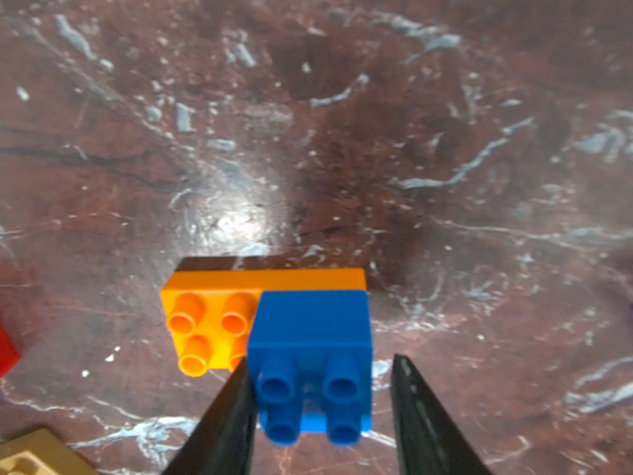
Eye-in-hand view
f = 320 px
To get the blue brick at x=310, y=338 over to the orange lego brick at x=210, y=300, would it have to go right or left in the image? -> left
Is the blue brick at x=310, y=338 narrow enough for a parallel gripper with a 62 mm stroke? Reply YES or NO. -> YES
